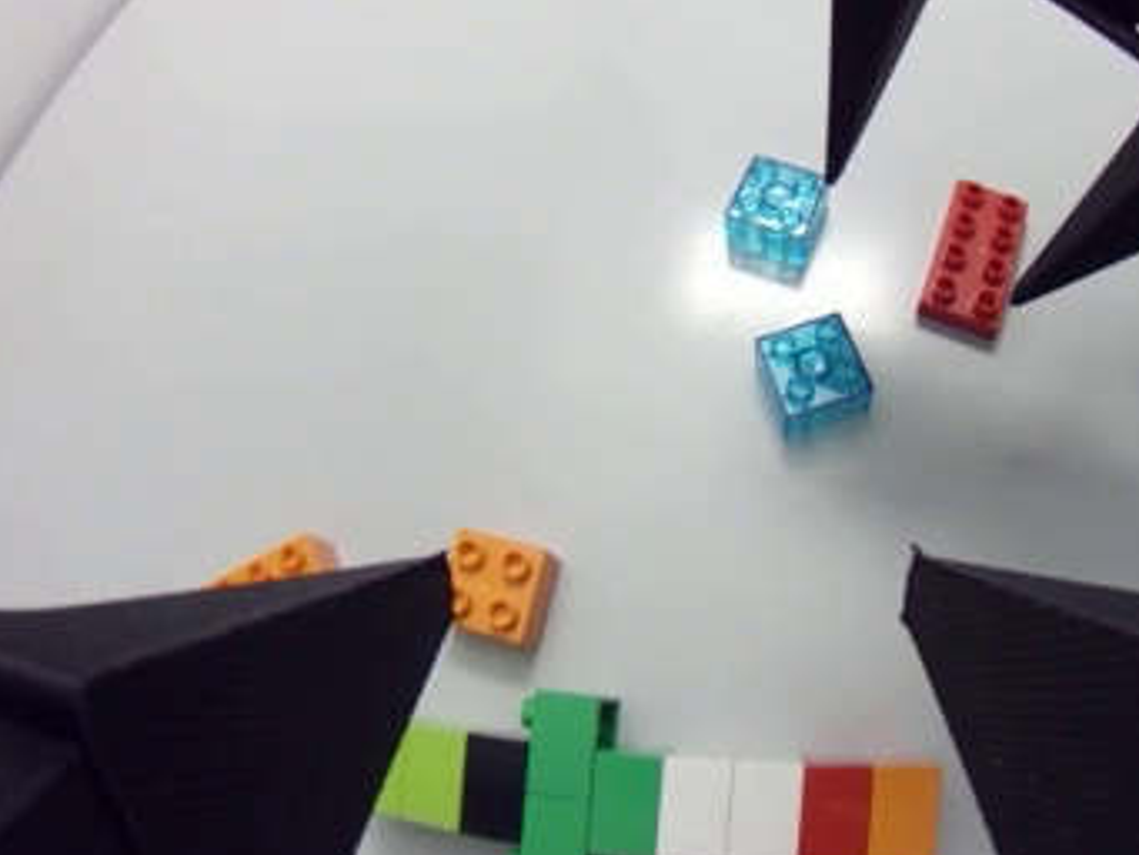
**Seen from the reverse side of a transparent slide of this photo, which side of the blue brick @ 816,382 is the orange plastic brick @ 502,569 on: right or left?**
right

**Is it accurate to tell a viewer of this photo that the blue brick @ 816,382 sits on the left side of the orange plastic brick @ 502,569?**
no

